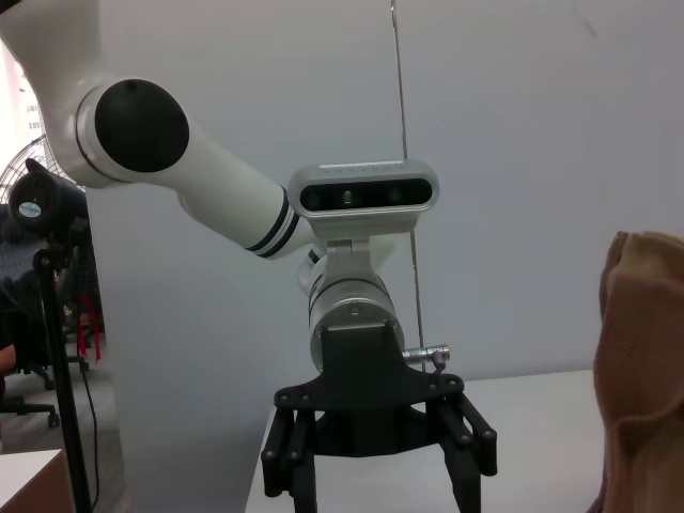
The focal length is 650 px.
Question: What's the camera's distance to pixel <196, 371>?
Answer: 889 mm.

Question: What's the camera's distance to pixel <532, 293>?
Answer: 863 mm.

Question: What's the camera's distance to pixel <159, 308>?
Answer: 876 mm.

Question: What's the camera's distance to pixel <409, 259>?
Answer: 858 mm.

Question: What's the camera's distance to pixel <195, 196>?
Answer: 503 mm.

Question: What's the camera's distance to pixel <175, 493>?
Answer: 906 mm.

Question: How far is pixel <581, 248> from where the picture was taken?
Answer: 853 mm.

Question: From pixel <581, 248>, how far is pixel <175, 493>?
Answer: 645 mm.

